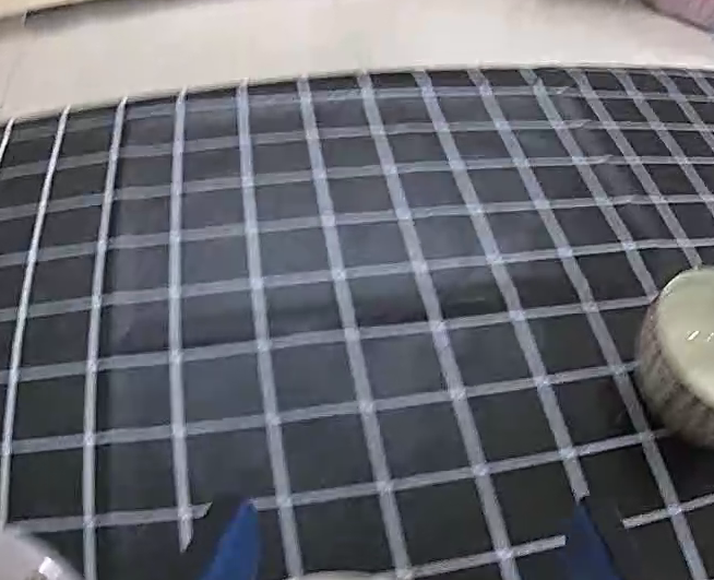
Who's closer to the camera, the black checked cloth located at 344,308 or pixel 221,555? Pixel 221,555
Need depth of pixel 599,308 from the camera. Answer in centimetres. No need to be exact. 40 centimeters
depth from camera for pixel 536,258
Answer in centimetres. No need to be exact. 43 centimeters
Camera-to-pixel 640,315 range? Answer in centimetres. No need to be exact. 40 centimeters
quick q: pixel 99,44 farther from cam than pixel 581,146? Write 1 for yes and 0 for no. 1
